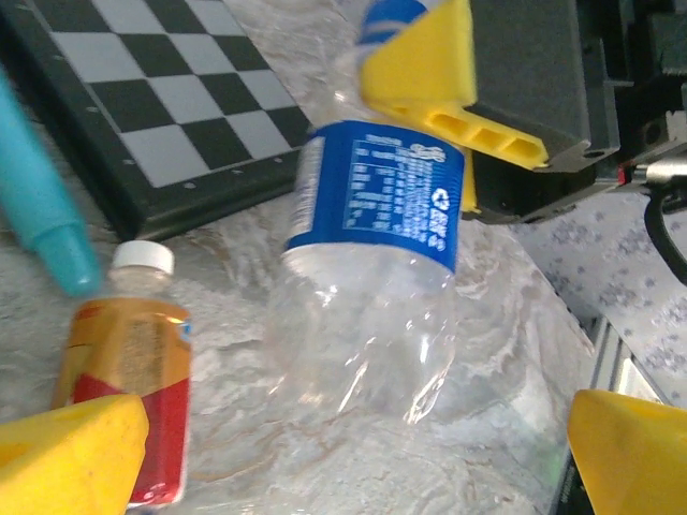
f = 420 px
the camera and the spot at x=638, y=271 more than 0.4 m apart? Answer yes or no.
yes

Looking at this photo, would you say the spot at x=92, y=165 is nearer to the camera than the spot at x=670, y=101? Answer yes or no.
no

Depth-wise, the spot at x=491, y=349 or the spot at x=590, y=40: which comes first? Answer in a sentence.
Between the spot at x=491, y=349 and the spot at x=590, y=40, the one more in the foreground is the spot at x=590, y=40.

Does the spot at x=306, y=99 lie farther from the camera than the spot at x=338, y=240? Answer yes or no.
yes

I want to know how far the spot at x=670, y=101 is from the spot at x=338, y=240. Measure in m. No need to be exact. Answer in a sentence.
The estimated distance from the spot at x=338, y=240 to the spot at x=670, y=101 is 0.11 m.

